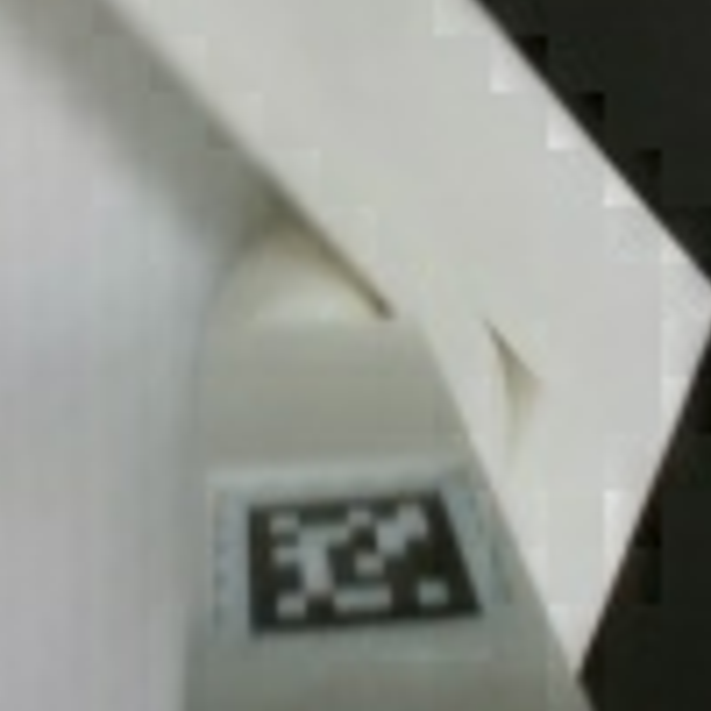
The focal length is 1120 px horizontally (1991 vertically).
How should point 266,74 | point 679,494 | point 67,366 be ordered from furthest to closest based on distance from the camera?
point 679,494 → point 67,366 → point 266,74

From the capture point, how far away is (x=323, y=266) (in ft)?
0.552

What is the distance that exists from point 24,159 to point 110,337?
0.069 feet

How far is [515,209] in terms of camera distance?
0.163 metres

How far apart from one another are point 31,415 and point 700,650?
12.3 centimetres

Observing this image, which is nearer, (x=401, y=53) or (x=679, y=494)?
(x=401, y=53)

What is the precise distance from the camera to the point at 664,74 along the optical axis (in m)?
0.193

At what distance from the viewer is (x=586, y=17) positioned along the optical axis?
190 millimetres

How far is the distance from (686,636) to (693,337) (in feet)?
0.168

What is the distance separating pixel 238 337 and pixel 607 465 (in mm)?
57

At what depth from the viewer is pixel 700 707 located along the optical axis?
0.213m

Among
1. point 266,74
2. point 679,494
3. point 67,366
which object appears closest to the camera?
point 266,74

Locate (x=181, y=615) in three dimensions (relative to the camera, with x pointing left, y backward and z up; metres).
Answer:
(0.030, -0.193, -0.025)

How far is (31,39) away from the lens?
175 mm

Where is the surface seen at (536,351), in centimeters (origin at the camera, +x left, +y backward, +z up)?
(-2.7, -16.7, 0.0)

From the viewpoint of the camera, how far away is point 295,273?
0.168 metres

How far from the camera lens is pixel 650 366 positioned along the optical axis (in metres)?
0.170

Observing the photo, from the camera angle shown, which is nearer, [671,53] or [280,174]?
[280,174]

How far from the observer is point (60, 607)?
190mm

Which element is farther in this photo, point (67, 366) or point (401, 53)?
point (67, 366)

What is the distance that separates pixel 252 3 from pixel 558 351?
0.054 metres

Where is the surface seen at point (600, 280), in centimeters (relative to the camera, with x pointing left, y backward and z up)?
(-3.6, -16.7, 0.6)

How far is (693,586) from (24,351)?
12.2 centimetres
